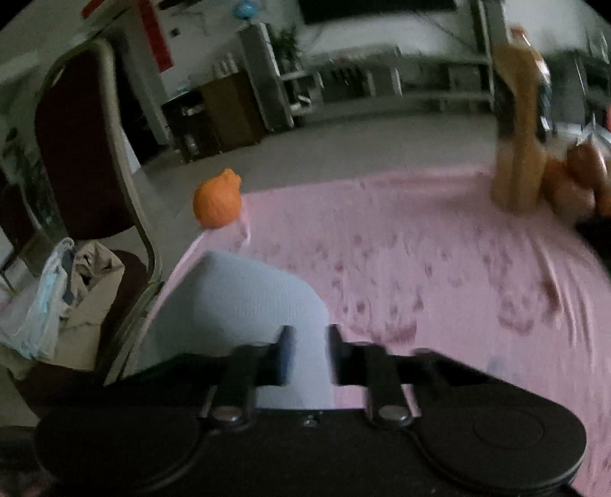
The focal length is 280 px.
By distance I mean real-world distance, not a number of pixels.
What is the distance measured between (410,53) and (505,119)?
75.99 inches

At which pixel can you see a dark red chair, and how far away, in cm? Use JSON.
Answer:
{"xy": [84, 153], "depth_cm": 39.5}

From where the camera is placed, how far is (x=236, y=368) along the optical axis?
0.250 feet

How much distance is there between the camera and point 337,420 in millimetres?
53

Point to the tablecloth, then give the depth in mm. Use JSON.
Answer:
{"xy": [420, 260], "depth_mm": 351}

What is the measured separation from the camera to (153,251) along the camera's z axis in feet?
1.59

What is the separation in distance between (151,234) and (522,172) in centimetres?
64.2

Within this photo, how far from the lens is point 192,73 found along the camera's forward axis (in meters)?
1.97

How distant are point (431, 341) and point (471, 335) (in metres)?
0.04

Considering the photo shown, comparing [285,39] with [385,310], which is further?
[285,39]

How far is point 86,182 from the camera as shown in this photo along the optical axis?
431mm

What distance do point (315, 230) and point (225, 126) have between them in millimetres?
2015

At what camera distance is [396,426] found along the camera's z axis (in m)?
0.05

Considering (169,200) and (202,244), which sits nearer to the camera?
(202,244)

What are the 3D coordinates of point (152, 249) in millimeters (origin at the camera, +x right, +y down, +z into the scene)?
(-306, -28, 482)

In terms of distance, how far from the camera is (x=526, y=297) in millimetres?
262

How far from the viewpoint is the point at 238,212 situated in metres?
0.54

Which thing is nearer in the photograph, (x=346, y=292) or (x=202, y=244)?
(x=346, y=292)

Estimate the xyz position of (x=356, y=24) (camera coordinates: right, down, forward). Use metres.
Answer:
(0.334, -1.799, 1.540)
